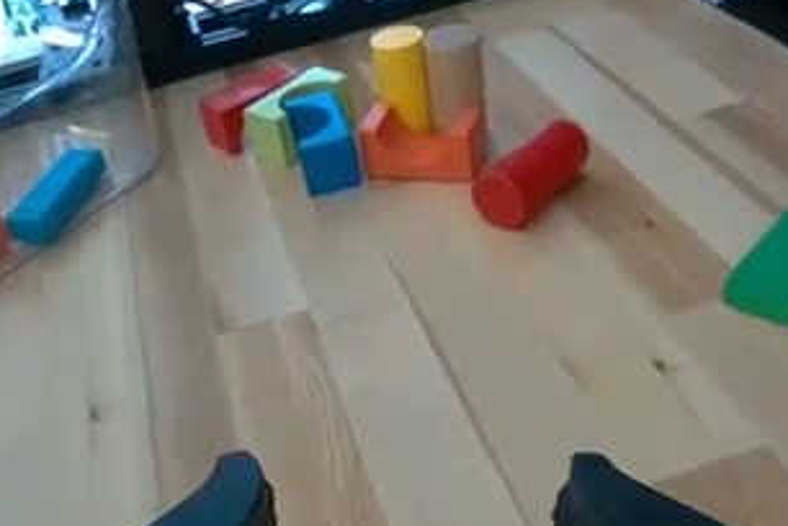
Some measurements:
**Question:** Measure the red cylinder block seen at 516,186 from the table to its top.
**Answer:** about 2.8 cm

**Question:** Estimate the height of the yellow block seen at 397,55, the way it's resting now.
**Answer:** about 6.0 cm

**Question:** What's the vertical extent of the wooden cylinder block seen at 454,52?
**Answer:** about 5.8 cm

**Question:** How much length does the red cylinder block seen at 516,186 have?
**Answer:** about 6.3 cm

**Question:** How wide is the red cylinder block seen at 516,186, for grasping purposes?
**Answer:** about 3.0 cm

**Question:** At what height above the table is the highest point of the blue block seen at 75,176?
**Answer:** about 2.7 cm

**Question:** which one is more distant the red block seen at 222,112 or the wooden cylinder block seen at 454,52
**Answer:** the red block

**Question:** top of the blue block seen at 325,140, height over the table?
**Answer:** about 3.2 cm

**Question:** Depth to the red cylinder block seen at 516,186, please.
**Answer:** about 38.7 cm

